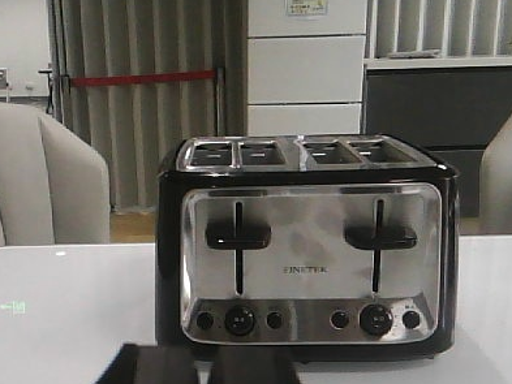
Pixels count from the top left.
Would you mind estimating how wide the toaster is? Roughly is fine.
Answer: approx. 0.25 m
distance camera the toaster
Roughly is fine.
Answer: approx. 0.53 m
